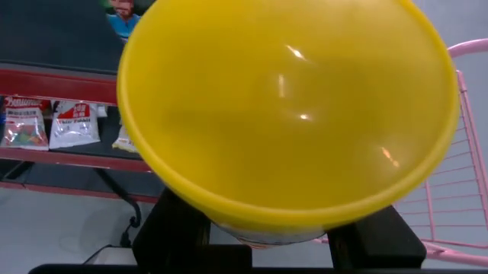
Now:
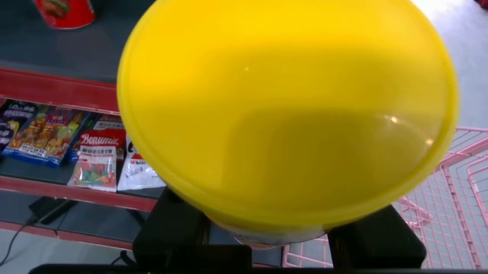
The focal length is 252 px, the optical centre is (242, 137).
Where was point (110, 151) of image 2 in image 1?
[34, 112]
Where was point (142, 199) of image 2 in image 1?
[74, 155]
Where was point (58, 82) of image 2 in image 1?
out of view
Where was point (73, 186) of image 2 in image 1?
[6, 147]
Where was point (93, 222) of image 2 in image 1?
[56, 175]
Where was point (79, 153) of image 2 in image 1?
[6, 116]
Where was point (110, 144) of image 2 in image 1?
[34, 105]
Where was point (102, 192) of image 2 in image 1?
[36, 151]
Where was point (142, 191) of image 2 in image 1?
[73, 148]
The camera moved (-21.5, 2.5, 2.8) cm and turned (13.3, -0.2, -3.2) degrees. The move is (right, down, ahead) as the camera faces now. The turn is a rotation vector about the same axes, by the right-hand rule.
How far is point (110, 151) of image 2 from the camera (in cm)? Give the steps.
Match in image 1: (34, 112)
Lens distortion: small
With the camera's turn undone = (34, 112) rotated by (-13.3, 0.2, 3.2) degrees = (36, 159)
Parallax in x = 36 - 110 = -74 px
Pixels from centre = 36 - 242 = -206 px
Depth = (focal length × move right - pixels from centre × move ahead) / parallax = (252 × (-21.5) - (-206) × 2.8) / (-74) = (-5418 - (-576.8)) / (-74) = -4841.2 / (-74) = 65.4 cm
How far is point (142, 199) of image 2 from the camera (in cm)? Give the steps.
Match in image 1: (74, 155)
Lens distortion: small
With the camera's turn undone = (74, 155) rotated by (-13.3, 0.2, 3.2) degrees = (66, 206)
Parallax in x = 66 - 142 = -76 px
Pixels from centre = 66 - 242 = -176 px
Depth = (focal length × move right - pixels from centre × move ahead) / parallax = (252 × (-21.5) - (-176) × 2.8) / (-76) = (-5418 - (-492.8)) / (-76) = -4925.2 / (-76) = 64.8 cm
